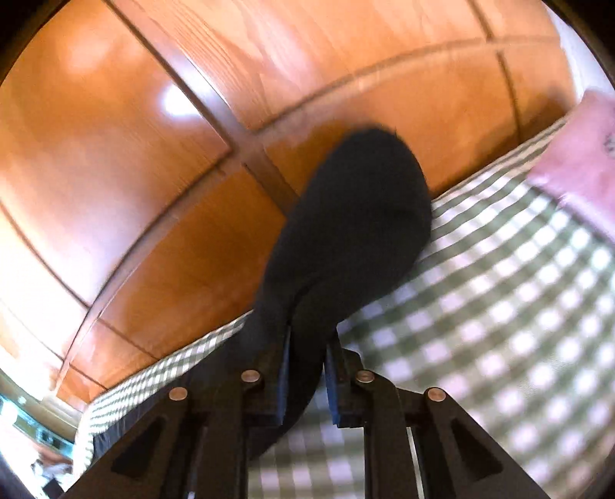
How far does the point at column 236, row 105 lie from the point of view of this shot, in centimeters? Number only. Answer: 16.1
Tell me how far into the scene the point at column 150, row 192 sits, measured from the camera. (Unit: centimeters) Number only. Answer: 19.0
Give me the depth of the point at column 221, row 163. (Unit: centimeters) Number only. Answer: 19.1
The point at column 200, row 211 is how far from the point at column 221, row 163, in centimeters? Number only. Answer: 5.3
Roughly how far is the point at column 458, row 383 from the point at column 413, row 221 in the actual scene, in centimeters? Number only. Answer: 11.6
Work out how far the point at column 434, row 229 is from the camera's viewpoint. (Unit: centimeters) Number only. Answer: 19.9
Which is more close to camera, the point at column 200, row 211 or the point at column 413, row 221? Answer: point at column 413, row 221
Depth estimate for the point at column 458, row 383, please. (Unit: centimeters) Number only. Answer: 10.8
